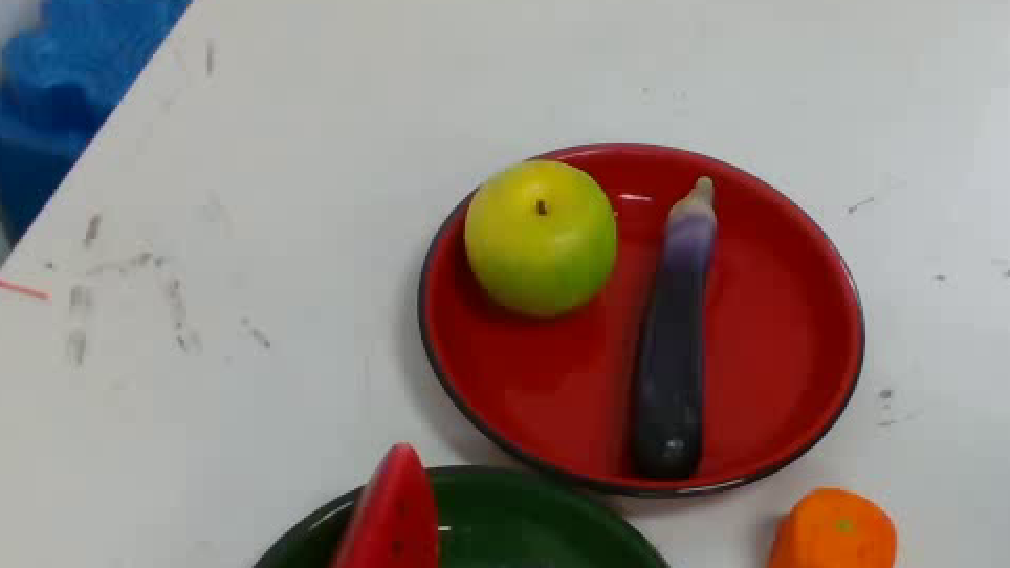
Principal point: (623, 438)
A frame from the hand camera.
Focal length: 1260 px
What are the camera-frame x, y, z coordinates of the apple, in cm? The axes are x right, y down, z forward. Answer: (-4.3, -11.0, 66.2)
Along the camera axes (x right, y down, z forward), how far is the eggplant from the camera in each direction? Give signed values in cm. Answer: (2.5, -4.5, 65.4)
